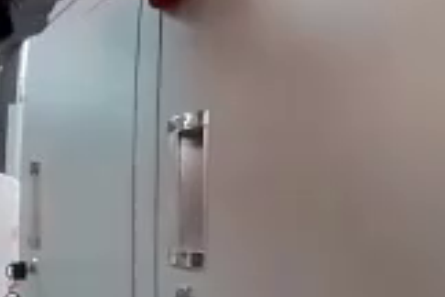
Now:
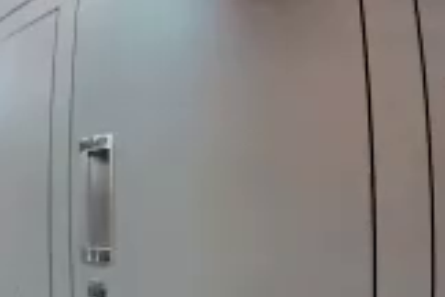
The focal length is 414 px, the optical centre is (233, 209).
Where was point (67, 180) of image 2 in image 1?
[153, 168]
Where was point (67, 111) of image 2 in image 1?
[154, 88]
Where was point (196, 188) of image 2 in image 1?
[319, 177]
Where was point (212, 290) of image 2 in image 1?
out of view
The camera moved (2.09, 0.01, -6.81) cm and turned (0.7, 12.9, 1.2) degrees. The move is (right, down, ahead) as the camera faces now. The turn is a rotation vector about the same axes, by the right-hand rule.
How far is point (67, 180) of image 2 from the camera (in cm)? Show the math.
Same point in image 1: (153, 168)
Lens distortion: too large to triangulate
Estimated depth ≈ 35.6 cm
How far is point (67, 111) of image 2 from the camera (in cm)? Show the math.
Same point in image 1: (154, 88)
Lens distortion: too large to triangulate
Estimated depth ≈ 36.0 cm
